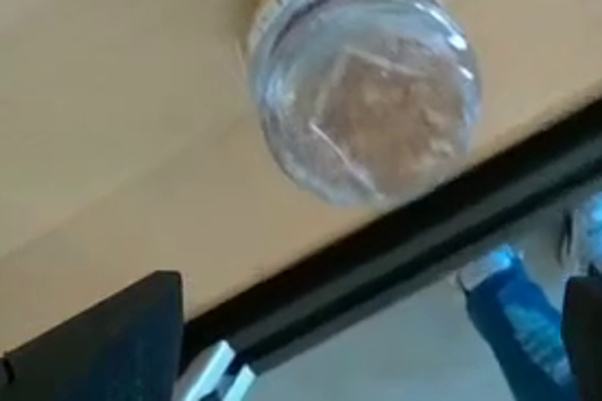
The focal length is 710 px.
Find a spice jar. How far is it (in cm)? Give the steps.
Location: (358, 55)
Opposite edges: (249, 70), (476, 70)
Size in the image = 476 - 249 = 227 px
Actual size ~ 3.8 cm
Depth = focal length * actual size / size in the image = 710 * 3.8 / 227 = 11.9 cm
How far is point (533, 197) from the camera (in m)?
0.204
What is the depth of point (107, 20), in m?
0.158
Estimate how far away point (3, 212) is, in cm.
17.7
